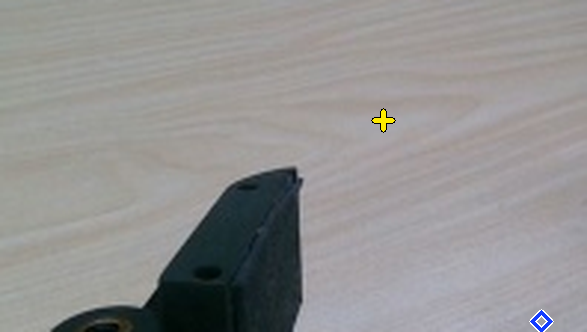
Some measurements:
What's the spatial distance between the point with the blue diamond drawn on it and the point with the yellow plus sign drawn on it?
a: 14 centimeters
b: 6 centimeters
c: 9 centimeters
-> c
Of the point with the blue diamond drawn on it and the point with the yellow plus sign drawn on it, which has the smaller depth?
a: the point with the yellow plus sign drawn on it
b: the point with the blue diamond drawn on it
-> b
